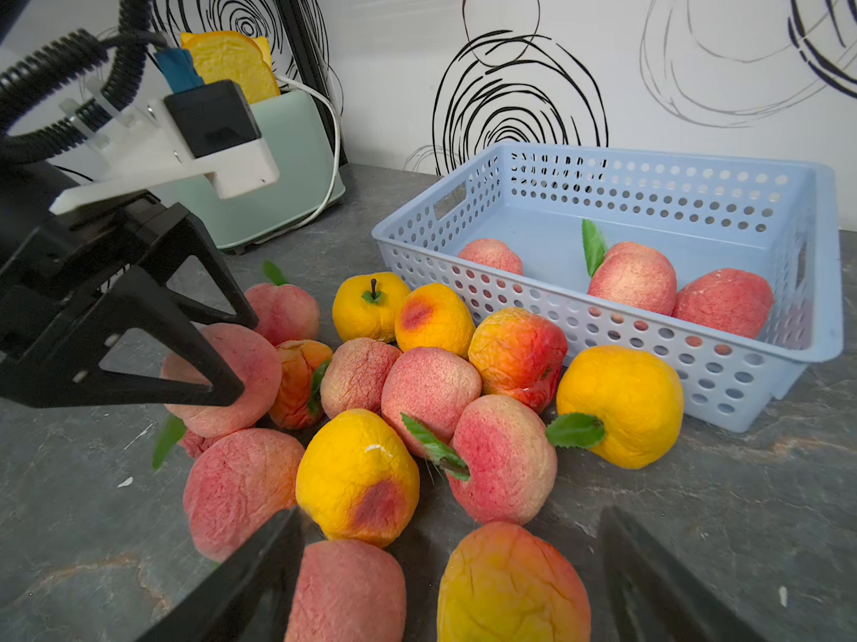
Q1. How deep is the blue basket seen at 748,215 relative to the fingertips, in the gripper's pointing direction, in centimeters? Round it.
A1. 31 centimeters

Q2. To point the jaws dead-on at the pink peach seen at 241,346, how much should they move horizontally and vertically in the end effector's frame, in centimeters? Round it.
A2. left by 13 centimeters, then down by 3 centimeters

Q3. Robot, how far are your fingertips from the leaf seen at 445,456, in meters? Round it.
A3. 0.11 meters

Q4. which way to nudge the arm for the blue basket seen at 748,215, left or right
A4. right

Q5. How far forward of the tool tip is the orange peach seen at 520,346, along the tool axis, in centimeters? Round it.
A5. 14 centimeters

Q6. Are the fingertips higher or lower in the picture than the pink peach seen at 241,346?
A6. lower

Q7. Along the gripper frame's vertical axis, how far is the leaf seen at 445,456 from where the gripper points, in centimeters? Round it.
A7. down by 7 centimeters

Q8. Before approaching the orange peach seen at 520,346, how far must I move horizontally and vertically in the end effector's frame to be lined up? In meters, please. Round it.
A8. right by 0.04 meters, then down by 0.03 meters

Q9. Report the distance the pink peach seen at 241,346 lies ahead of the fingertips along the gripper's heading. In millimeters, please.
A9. 132 millimeters

